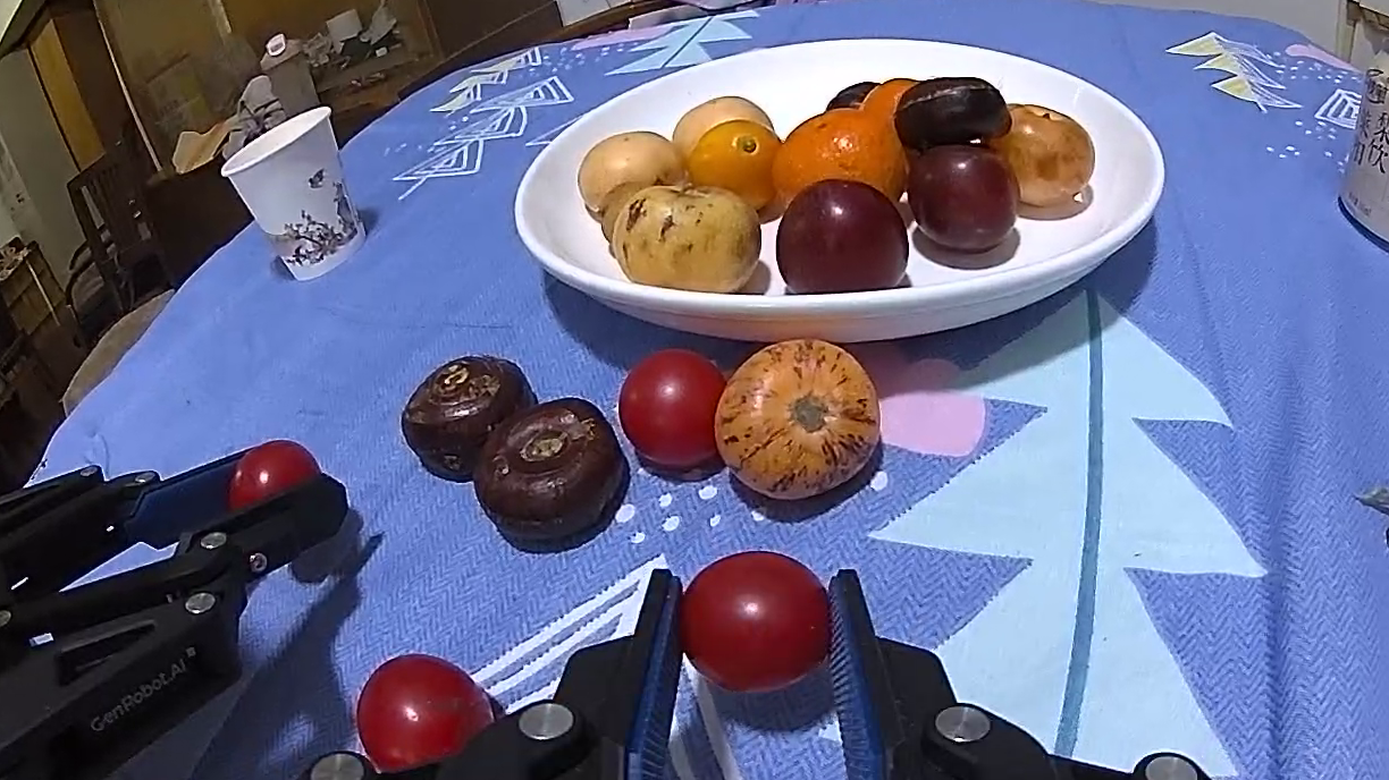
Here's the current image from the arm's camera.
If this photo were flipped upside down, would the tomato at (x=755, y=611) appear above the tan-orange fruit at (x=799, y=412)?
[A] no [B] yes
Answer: B
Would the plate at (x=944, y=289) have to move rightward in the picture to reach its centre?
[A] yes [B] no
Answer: B
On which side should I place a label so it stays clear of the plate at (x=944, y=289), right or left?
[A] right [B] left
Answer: B
